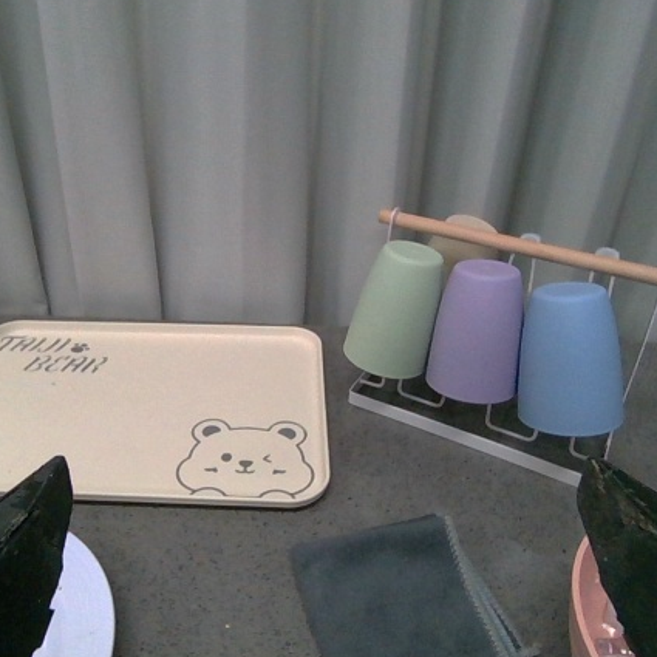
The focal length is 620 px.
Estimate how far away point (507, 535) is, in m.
0.461
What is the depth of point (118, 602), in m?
0.411
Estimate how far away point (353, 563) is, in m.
0.428
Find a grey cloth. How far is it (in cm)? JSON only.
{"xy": [407, 623], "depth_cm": 38.9}
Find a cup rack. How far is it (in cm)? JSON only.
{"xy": [493, 430], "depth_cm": 55.5}
